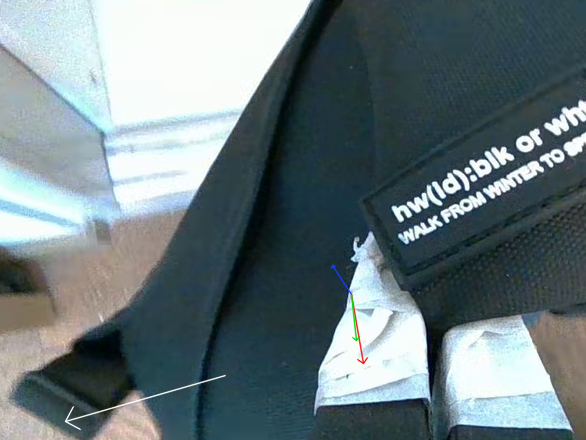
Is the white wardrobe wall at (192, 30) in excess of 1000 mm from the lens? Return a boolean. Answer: false
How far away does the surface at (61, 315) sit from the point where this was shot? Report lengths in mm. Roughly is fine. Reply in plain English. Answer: The distance between the lens and the surface at (61, 315) is 751 mm.
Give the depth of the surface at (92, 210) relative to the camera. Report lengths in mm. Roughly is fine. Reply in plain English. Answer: The distance between the lens and the surface at (92, 210) is 658 mm.
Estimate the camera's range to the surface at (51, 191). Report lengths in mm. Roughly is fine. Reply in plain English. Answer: The depth of the surface at (51, 191) is 537 mm.
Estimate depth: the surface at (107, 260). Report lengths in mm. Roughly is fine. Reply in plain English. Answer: In camera coordinates, the surface at (107, 260) has a depth of 767 mm.
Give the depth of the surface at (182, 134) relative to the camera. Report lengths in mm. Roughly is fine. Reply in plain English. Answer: In camera coordinates, the surface at (182, 134) has a depth of 736 mm.
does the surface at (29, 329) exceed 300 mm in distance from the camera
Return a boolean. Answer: true
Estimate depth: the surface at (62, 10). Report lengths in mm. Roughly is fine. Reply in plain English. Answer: The camera depth at the surface at (62, 10) is 622 mm.
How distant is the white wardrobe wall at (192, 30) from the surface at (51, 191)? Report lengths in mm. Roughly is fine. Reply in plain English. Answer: The distance separating the surface at (51, 191) and the white wardrobe wall at (192, 30) is roughly 335 mm.
